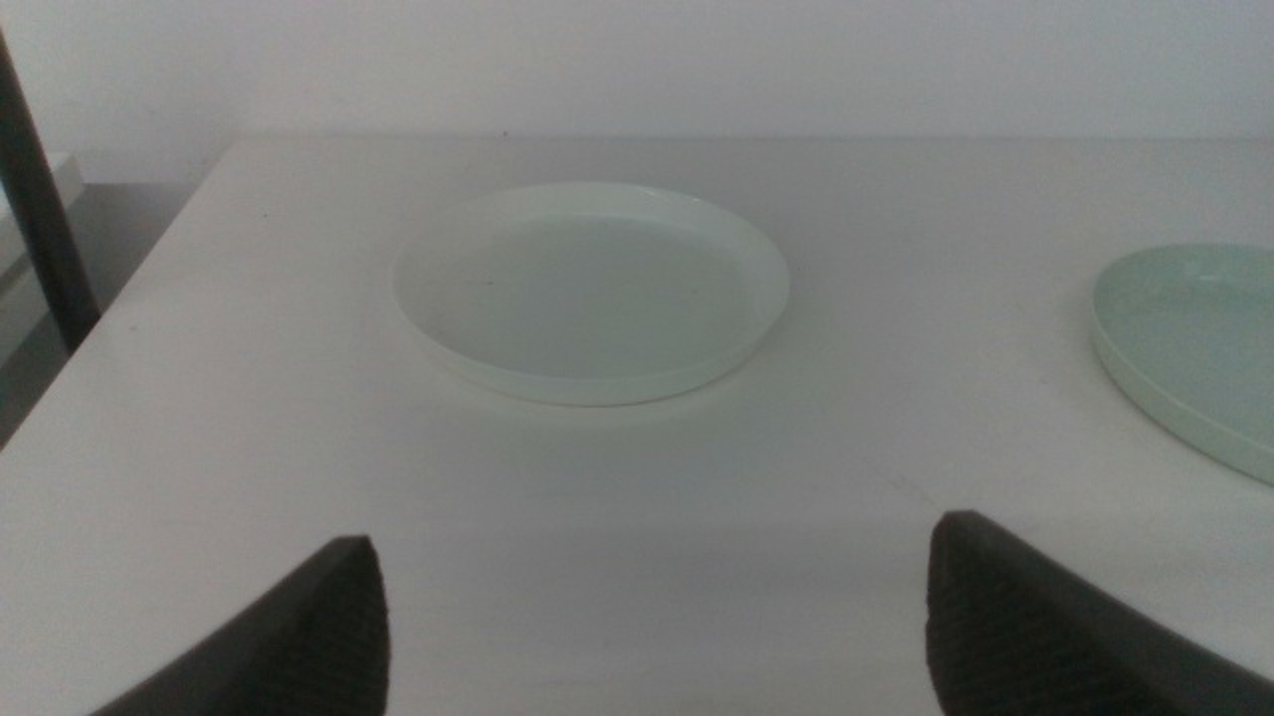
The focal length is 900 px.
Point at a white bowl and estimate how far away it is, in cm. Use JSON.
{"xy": [592, 289], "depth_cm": 43.9}
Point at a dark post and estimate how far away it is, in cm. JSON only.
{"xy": [40, 199], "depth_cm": 37.2}
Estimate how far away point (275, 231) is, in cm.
48.5
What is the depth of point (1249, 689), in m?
0.074
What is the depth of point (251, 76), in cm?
57.4
